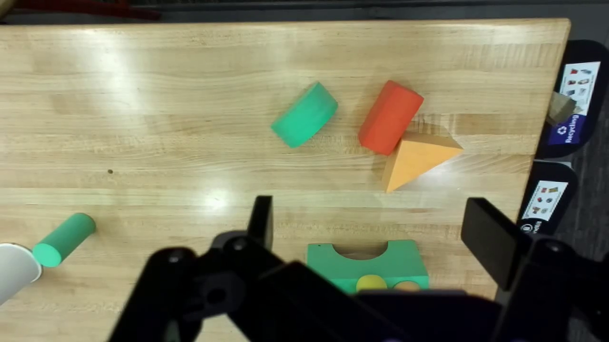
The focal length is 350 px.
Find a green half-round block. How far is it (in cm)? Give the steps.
Location: (309, 113)
Endpoints: (282, 139), (329, 94)
Size in pixels = √((329 − 282)² + (139 − 94)²) = 65 px
Actual size ≈ 7.7 cm
Depth = focal length × actual size ÷ size in pixels = 350 × 7.7 ÷ 65 = 41.5 cm
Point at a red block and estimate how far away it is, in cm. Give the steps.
Location: (398, 102)
Endpoints: (371, 149), (406, 88)
Size in pixels = √((406 − 371)² + (149 − 88)²) = 70 px
Actual size ≈ 7.6 cm
Depth = focal length × actual size ÷ size in pixels = 350 × 7.6 ÷ 70 = 38.0 cm
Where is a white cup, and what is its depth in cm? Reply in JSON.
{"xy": [20, 266], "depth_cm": 51.7}
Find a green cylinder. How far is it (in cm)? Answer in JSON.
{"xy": [58, 245], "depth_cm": 44.3}
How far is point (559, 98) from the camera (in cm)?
82.8
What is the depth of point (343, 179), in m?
0.47
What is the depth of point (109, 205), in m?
0.50
